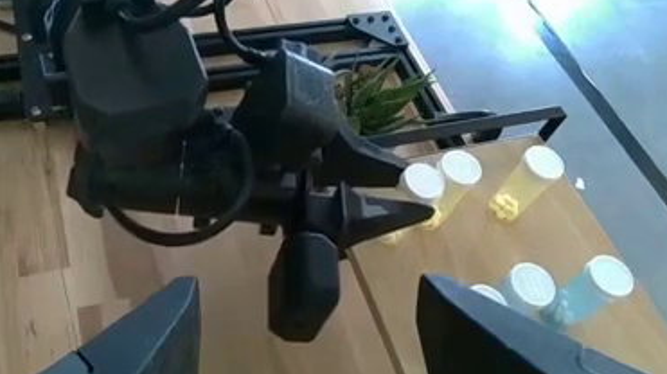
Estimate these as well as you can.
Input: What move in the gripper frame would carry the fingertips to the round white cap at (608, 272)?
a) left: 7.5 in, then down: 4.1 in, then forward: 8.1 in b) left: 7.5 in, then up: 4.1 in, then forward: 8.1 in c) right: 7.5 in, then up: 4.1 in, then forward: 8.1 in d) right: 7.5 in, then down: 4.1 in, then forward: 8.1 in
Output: d) right: 7.5 in, then down: 4.1 in, then forward: 8.1 in
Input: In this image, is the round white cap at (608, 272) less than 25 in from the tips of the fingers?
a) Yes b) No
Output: a) Yes
